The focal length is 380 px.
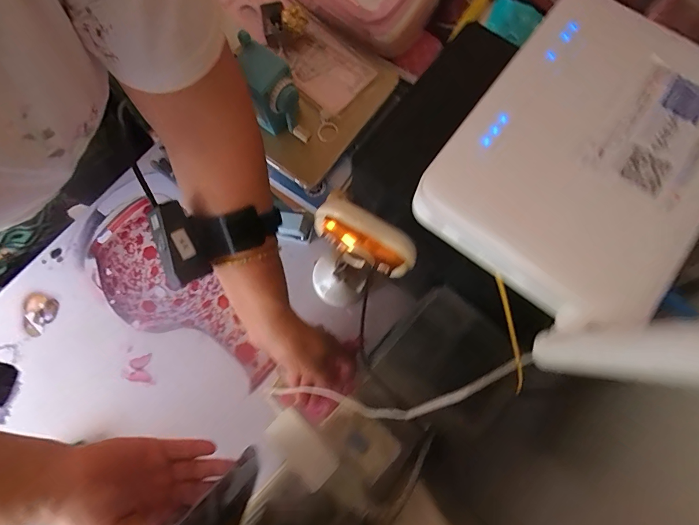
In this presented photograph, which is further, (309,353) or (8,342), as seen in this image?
(8,342)

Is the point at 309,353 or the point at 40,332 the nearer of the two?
the point at 309,353

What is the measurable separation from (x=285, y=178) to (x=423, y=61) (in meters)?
0.229

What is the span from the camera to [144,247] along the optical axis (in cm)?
49.1

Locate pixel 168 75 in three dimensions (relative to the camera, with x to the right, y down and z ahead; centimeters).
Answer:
(-12.6, -13.0, 26.5)

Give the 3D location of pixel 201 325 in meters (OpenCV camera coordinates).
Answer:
(-0.181, 0.077, 0.466)

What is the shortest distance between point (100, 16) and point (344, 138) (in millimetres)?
252

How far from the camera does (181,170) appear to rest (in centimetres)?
32.7

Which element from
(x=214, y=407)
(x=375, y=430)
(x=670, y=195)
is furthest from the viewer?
(x=214, y=407)

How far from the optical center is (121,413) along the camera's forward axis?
431 mm

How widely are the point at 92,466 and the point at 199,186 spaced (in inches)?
10.03

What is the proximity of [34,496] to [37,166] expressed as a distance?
0.811ft

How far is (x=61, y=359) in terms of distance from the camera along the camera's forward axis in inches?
17.72

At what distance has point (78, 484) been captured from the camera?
1.017ft

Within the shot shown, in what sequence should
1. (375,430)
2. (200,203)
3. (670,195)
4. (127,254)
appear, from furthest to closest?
(127,254)
(375,430)
(200,203)
(670,195)

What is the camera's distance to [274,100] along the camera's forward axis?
1.214ft

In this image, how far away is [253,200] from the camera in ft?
1.122

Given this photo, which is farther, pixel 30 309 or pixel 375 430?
pixel 30 309

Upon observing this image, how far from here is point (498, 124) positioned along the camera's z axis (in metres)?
0.214

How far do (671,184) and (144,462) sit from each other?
0.445m

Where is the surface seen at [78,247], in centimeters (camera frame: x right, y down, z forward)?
(-34.7, -1.9, 48.7)

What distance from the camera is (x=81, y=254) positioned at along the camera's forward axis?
484mm

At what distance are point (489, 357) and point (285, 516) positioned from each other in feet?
0.835
